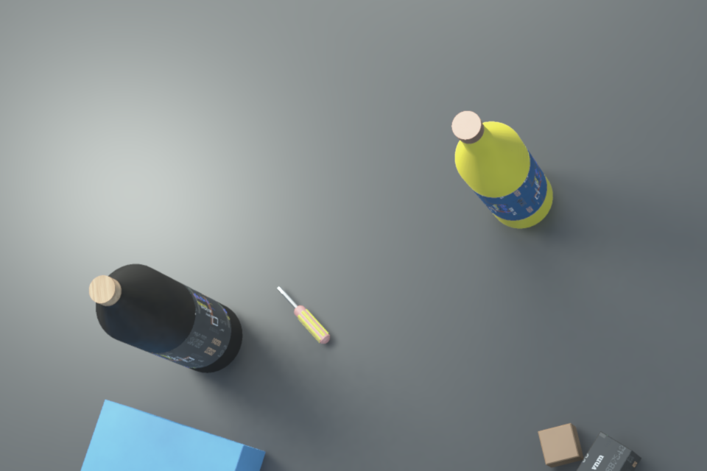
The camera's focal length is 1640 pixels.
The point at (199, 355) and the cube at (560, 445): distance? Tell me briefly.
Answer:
Measured point to point, the point at (199, 355) and the cube at (560, 445) are 0.43 meters apart.
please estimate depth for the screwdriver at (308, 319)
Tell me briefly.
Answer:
In this image, the depth of the screwdriver at (308, 319) is roughly 1.97 meters.
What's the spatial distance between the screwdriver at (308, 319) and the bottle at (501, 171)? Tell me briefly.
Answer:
distance from the screwdriver at (308, 319) to the bottle at (501, 171) is roughly 0.35 meters
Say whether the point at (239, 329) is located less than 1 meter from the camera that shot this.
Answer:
no
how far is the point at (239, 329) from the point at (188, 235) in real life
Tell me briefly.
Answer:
A string stretched from the point at (188, 235) to the point at (239, 329) would measure 0.15 meters.
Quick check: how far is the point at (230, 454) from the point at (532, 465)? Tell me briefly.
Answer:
A string stretched from the point at (230, 454) to the point at (532, 465) would measure 0.35 meters.
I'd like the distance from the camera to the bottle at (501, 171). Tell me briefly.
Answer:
In this image, the depth of the bottle at (501, 171) is roughly 1.74 meters.
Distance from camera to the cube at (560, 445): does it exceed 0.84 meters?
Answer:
yes
